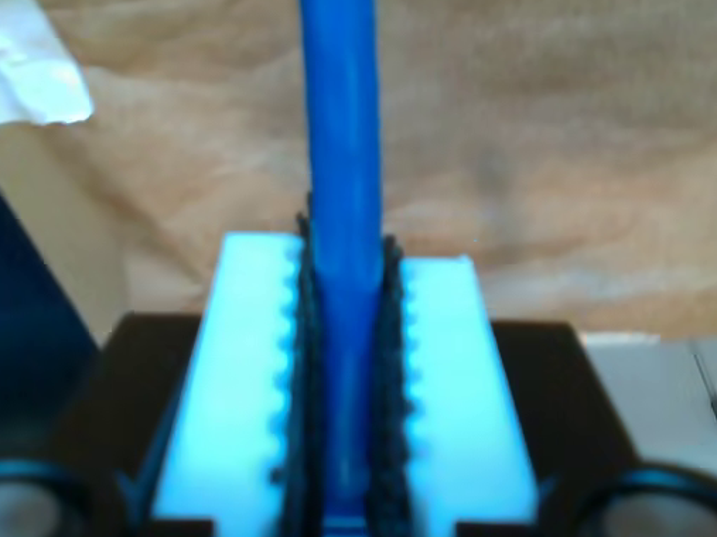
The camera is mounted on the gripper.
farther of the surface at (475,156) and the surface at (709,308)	the surface at (709,308)
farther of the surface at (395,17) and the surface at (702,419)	the surface at (702,419)
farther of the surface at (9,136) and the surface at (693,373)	the surface at (693,373)
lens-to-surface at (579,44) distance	33 cm
